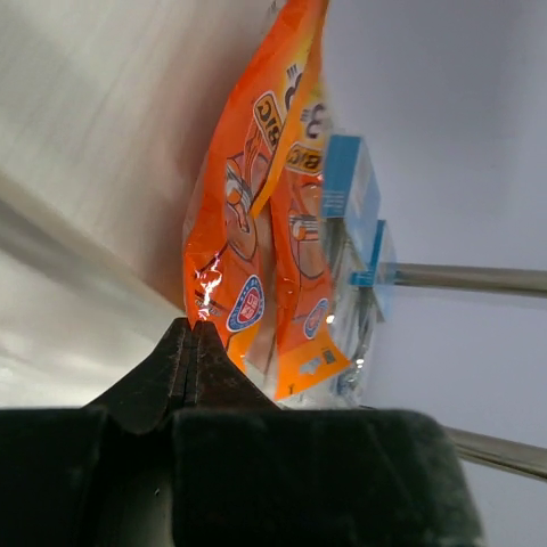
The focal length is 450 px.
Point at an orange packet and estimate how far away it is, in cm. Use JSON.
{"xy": [308, 356], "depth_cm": 23.2}
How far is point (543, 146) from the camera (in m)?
0.424
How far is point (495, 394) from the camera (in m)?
0.699
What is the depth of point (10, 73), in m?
0.109
